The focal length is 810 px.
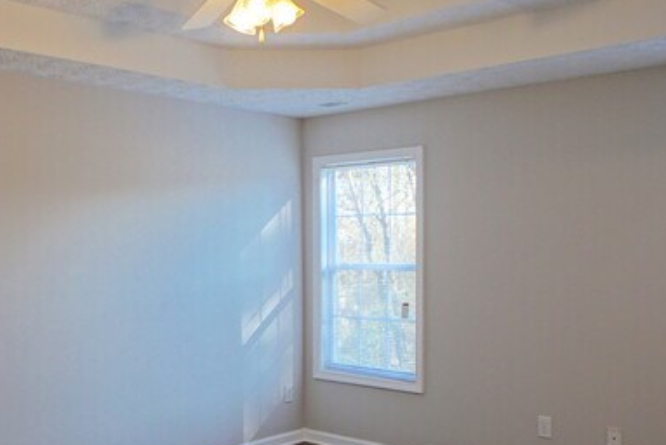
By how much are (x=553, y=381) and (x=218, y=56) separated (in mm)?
2778

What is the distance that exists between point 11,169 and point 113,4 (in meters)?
1.08

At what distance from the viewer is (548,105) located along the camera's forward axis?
16.5ft

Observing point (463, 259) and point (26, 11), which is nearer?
point (26, 11)

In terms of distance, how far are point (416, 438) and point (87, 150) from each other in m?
2.85

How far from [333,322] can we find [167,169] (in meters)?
1.77

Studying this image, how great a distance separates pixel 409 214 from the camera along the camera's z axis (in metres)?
5.62

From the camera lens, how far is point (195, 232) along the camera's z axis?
5199 mm

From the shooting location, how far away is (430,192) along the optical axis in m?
5.45

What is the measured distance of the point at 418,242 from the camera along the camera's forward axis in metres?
5.50

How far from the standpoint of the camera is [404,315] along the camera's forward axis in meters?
5.62

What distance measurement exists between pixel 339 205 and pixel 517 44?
6.38ft

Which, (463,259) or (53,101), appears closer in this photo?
(53,101)

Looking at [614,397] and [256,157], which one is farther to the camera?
[256,157]

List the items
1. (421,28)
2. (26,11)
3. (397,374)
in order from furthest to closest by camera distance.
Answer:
(397,374), (421,28), (26,11)

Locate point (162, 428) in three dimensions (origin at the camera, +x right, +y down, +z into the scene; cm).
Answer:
(-107, 129, 492)

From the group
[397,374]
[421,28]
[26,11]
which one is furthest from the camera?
[397,374]

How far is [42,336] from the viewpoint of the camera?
4.29 metres

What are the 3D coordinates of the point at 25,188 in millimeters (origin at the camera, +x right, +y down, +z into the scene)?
(-1677, -186, 4227)

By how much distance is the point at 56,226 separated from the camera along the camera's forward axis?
4.38 meters

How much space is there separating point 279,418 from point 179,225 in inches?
65.8

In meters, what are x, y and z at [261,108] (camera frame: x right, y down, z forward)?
(-0.51, -0.78, 5.57)

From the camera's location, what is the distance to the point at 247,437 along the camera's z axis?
5520mm
